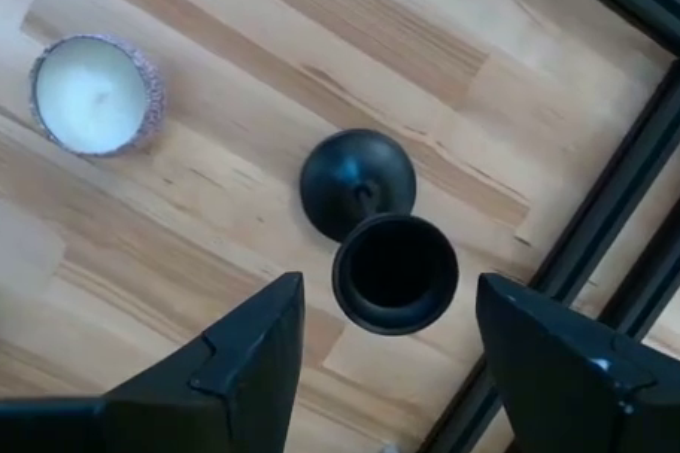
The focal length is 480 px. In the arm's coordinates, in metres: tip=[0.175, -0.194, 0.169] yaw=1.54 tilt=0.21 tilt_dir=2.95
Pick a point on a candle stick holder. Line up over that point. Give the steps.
Candle stick holder: at (375, 243)
Spot straight below the gripper: (389, 260)
Gap right in the image ~ -0.004 m
Gap up in the image ~ 0.006 m
Image right, in the arm's axes = (cos(yaw), sin(yaw)) = (cos(1.54), sin(1.54)) = (0.031, 1.000)
Image up, in the arm's axes = (-sin(yaw), cos(yaw)) = (-1.000, 0.031)
Move = gap right * image right + gap up * image up = -0.004 * (0.031, 1.000) + 0.006 * (-1.000, 0.031) = (-0.006, -0.004) m
New position = tip + move = (0.175, -0.194) + (-0.006, -0.004) = (0.169, -0.198) m
Distance to move = sqrt((-0.006)**2 + (-0.004)**2) = 0.007 m
Already lined up (within 0.02 m)? 0.007 < 0.02, so yes
